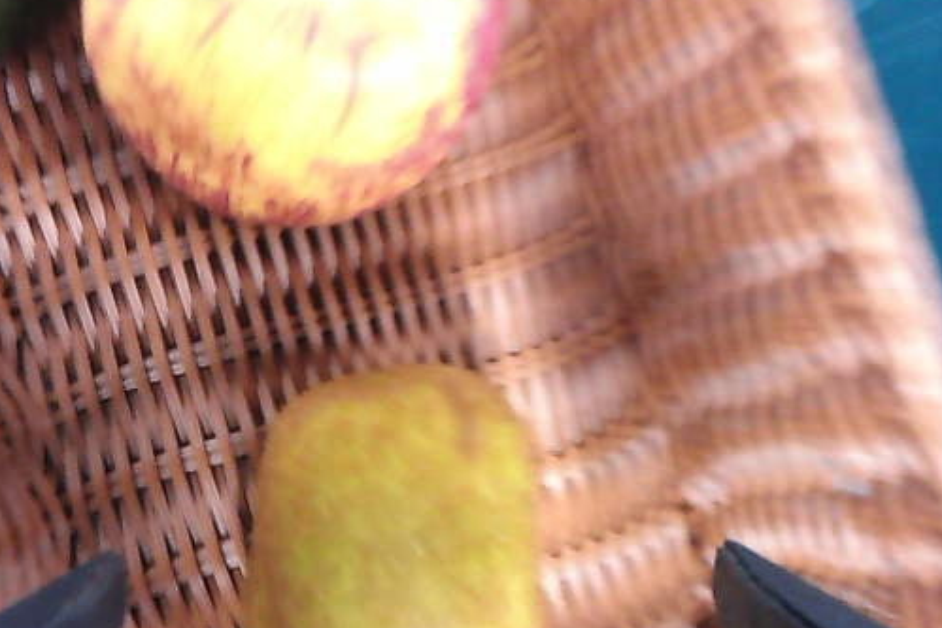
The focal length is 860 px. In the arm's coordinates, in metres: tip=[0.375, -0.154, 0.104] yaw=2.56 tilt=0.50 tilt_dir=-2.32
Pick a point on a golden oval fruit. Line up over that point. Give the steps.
Golden oval fruit: pixel (393, 562)
Spot straight below the gripper: (422, 561)
Error right in the image: about -0.004 m
Error up in the image: about -0.001 m
Image right, in the arm's axes = (cos(yaw), sin(yaw)) = (cos(2.56), sin(2.56)) = (-0.836, 0.549)
Image up, in the arm's axes = (-sin(yaw), cos(yaw)) = (-0.549, -0.836)
Move = error right * image right + error up * image up = -0.004 * (-0.836, 0.549) + (-0.001) * (-0.549, -0.836) = (0.004, -0.001) m
Target = tip + move = (0.375, -0.154) + (0.004, -0.001) = (0.379, -0.155) m
Length of the move = sqrt(0.004^2 + (-0.001)^2) = 0.004 m
Lined up before the move (within 0.02 m)? 0.004 < 0.02, so yes
